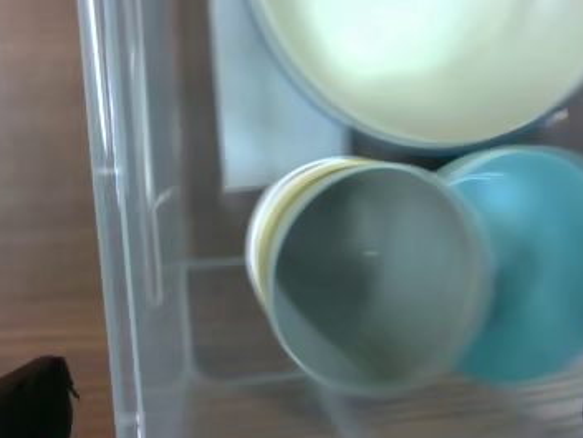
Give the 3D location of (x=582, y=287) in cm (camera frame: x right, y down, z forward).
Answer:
(14.0, 3.3, 24.9)

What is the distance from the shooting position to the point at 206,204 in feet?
0.957

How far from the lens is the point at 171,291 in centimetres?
29.9

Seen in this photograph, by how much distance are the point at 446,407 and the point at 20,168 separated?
0.278 m

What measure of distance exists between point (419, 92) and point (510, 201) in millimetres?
73

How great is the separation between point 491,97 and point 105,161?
20.2 cm

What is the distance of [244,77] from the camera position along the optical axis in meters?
0.280

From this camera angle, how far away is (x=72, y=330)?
296mm

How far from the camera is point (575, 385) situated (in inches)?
13.56

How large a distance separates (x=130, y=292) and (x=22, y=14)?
0.486ft

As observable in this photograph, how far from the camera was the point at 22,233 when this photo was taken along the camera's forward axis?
284 millimetres

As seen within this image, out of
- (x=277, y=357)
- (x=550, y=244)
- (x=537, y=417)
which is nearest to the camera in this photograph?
(x=550, y=244)

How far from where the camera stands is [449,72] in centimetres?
27.5

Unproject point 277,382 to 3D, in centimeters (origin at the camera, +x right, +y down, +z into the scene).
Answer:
(-0.7, 9.4, 31.8)

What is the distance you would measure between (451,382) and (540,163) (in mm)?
152

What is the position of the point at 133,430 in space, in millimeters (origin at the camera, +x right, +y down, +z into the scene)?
(-87, 117, 311)

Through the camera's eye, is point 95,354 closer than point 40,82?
No

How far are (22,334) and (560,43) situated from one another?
0.316 m

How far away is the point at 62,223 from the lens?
0.935 feet

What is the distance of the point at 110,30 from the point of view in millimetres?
269

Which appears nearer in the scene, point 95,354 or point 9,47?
point 9,47

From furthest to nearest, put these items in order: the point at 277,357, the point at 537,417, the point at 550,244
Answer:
the point at 537,417
the point at 277,357
the point at 550,244

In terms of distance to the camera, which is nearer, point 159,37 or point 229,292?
point 159,37
